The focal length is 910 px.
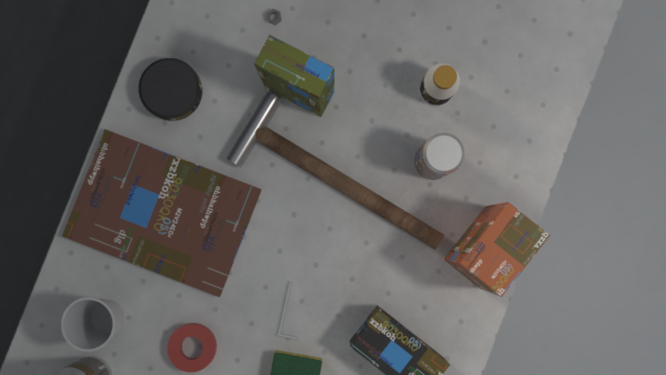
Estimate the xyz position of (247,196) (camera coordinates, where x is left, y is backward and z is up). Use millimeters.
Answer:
(119, -1271, -13)

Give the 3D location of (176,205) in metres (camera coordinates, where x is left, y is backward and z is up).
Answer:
(0.219, -1.271, -0.025)

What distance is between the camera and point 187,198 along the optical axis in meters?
1.271

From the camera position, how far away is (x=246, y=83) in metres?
1.291

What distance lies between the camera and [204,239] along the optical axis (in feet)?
4.161

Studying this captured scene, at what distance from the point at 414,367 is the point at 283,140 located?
1.167ft

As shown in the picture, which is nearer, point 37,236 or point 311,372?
point 311,372

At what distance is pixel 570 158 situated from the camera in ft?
6.541

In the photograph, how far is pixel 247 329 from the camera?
1274mm

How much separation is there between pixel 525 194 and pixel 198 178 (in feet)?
1.508

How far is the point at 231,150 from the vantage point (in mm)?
1264

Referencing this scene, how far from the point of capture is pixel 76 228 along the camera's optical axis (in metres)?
1.269

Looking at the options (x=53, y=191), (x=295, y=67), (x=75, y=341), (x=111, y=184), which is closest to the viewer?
(x=295, y=67)

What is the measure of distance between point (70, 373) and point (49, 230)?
32.55 inches

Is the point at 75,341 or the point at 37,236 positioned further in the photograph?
the point at 37,236

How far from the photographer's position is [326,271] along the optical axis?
4.192 ft

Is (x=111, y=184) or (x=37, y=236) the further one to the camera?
(x=37, y=236)

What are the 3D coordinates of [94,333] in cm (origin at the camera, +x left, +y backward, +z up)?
(32.8, -125.2, -20.1)

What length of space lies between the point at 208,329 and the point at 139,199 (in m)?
0.206

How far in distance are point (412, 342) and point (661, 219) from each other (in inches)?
39.75

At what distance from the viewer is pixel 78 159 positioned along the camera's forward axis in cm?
192.1

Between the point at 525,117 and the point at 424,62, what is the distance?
0.533 ft

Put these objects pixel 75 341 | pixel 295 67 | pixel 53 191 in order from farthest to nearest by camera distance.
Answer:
pixel 53 191, pixel 75 341, pixel 295 67
